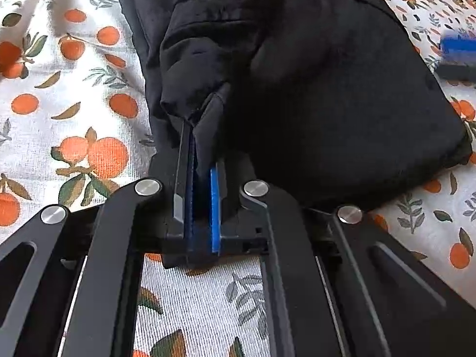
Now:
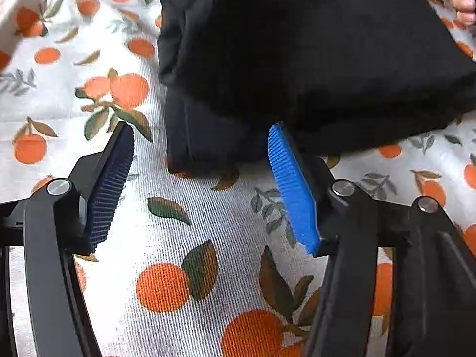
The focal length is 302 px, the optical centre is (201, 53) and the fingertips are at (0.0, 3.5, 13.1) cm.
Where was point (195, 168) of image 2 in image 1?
[171, 253]
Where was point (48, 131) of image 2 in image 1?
[22, 192]
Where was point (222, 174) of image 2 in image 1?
[198, 258]
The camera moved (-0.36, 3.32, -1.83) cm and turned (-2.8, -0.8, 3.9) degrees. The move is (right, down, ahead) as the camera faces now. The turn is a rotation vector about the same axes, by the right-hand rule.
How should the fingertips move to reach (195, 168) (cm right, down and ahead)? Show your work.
Match in image 1: (171, 253)
Lens distortion: too large to triangulate
Estimated depth ≈ 14.4 cm
Right of the camera ≈ -0.3 cm
Down from the camera ≈ 5.8 cm
From the fingertips = (right, down, depth) - fingertips = (-0.3, 5.8, 14.4) - (0.0, 3.5, 13.1) = (-0.3, 2.3, 1.3) cm
Is that point where the fingertips would close? no
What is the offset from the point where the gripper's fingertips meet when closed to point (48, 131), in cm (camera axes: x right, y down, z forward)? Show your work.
Match in image 1: (22, 192)
Lens distortion: too large to triangulate
Estimated depth ≈ 16.0 cm
Right of the camera ≈ -9.2 cm
Down from the camera ≈ 4.7 cm
From the fingertips = (right, down, depth) - fingertips = (-9.2, 4.7, 16.0) - (0.0, 3.5, 13.1) = (-9.2, 1.2, 2.9) cm
Is that point where the fingertips would close? no
